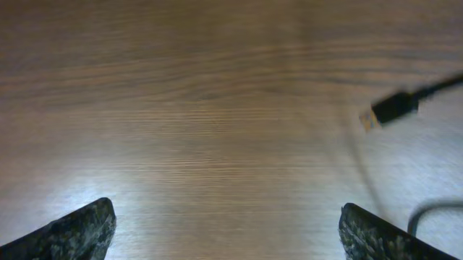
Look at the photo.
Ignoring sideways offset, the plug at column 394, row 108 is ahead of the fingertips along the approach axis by 11.1 cm.
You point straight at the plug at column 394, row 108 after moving 13.5 cm right and 0.4 cm up.
